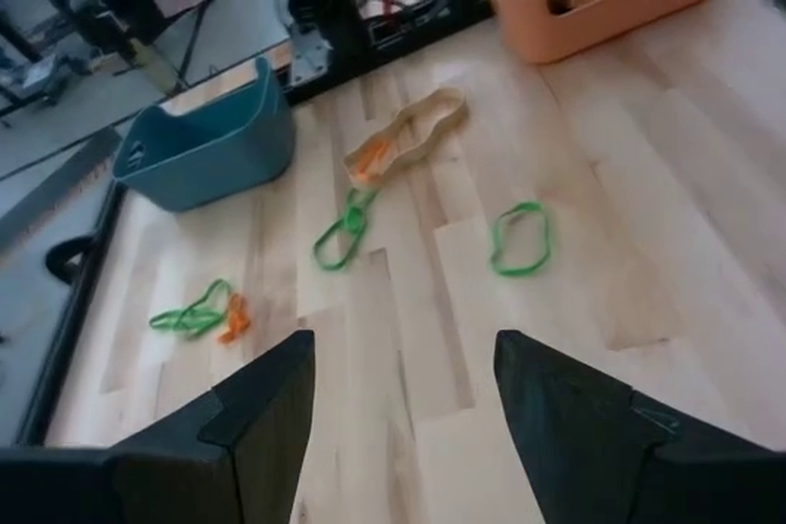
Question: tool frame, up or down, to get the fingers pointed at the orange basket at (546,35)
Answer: up

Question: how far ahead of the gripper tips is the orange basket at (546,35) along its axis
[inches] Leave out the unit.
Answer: 14.8

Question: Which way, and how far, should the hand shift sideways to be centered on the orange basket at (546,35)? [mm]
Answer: 153 to the right

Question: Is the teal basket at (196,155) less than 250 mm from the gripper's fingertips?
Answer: No.

